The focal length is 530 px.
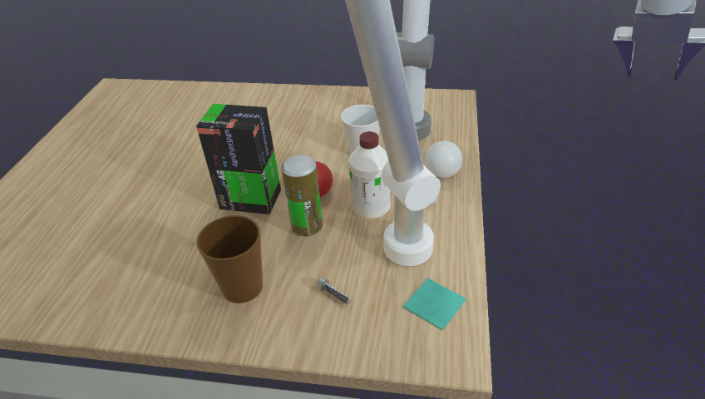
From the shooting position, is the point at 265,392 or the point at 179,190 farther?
the point at 179,190

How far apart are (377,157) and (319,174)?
12.2 cm

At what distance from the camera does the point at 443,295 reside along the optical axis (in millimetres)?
767

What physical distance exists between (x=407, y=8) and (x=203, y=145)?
0.423 m

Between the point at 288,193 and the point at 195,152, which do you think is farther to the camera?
the point at 195,152

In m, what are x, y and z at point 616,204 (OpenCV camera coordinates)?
(0.985, 0.017, 1.977)

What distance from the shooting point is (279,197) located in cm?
95.3

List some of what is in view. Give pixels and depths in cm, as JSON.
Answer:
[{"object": "can", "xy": [303, 194], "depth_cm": 81.0}, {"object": "cup", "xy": [358, 118], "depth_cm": 103.5}, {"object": "ball", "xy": [443, 159], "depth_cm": 92.7}, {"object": "tile", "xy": [435, 303], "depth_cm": 75.6}]

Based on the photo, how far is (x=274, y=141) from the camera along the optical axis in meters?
1.087

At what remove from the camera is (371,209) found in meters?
0.888

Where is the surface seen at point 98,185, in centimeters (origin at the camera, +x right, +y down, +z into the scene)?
(-48.1, -2.6, 100.3)

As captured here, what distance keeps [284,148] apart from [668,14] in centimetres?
68.6

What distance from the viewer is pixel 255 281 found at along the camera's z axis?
76.0cm

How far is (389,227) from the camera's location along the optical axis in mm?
832

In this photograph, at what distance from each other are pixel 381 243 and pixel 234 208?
0.268 metres

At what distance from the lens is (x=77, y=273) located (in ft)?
2.744

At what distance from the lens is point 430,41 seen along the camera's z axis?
3.087 feet

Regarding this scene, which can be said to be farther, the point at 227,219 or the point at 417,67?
the point at 417,67
